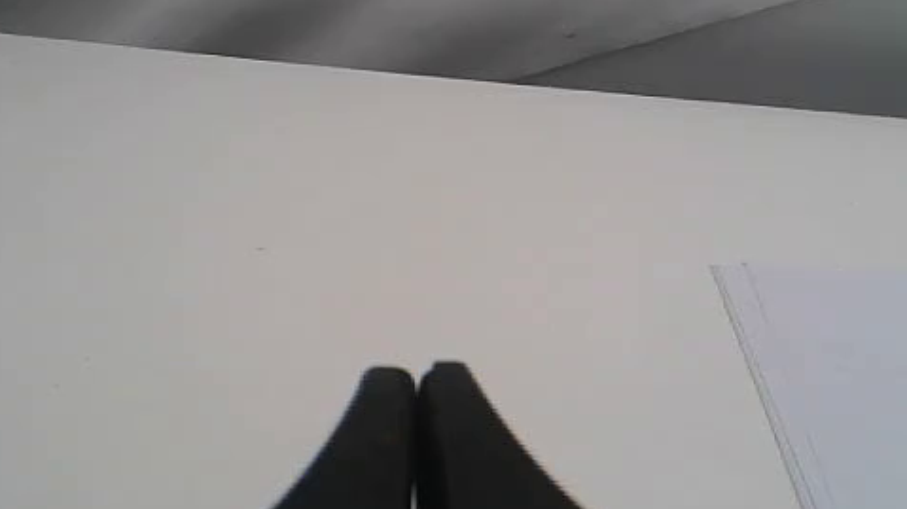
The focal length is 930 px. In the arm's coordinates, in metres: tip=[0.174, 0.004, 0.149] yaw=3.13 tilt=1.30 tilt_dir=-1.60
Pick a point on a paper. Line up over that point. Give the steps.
Paper: at (904, 436)
Spot straight below the gripper: below the picture
Offset right in the picture: about 0.212 m
Offset up in the picture: about 0.183 m
Picture right, in the arm's axes = (cos(yaw), sin(yaw)) = (cos(3.13), sin(3.13)) = (-1.000, 0.012)
Picture up, in the arm's axes = (-sin(yaw), cos(yaw)) = (-0.012, -1.000)
Move = offset right * picture right + offset up * picture up = 0.212 * (-1.000, 0.012) + 0.183 * (-0.012, -1.000) = (-0.214, -0.180) m
Goal = tip + move = (0.174, 0.004) + (-0.214, -0.180) = (-0.040, -0.176) m
Distance to move = sqrt((-0.214)^2 + (-0.180)^2) = 0.280 m
Lined up before moving (within 0.02 m)? 0.280 >= 0.02, so no
